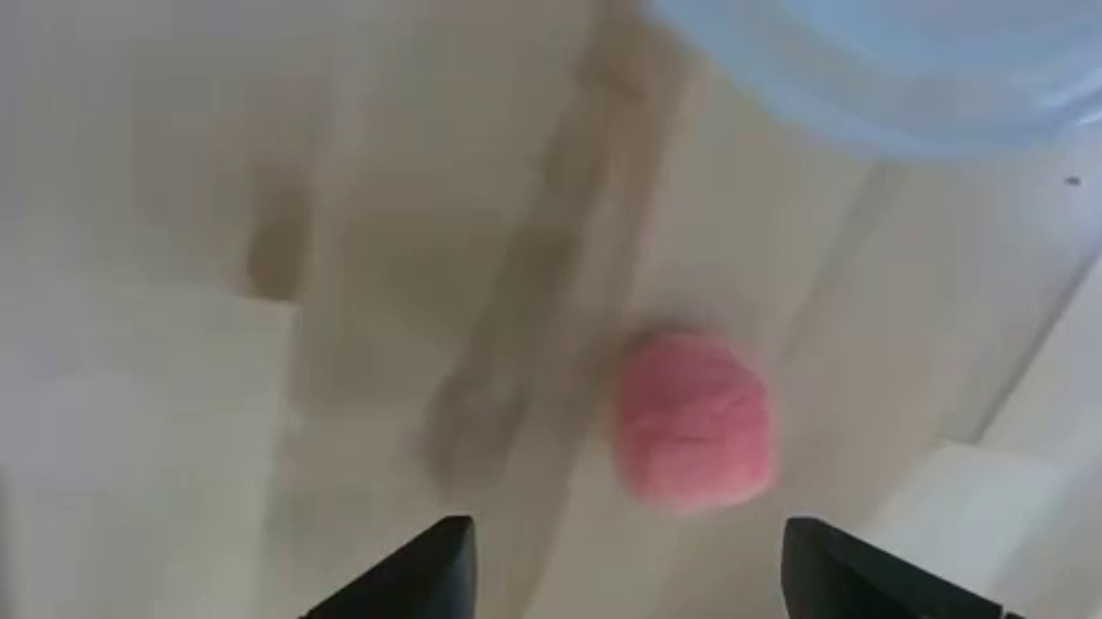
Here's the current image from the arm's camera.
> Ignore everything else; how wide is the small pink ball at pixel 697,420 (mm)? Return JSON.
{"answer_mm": 29}
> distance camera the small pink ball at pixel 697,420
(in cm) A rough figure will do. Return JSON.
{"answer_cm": 13}
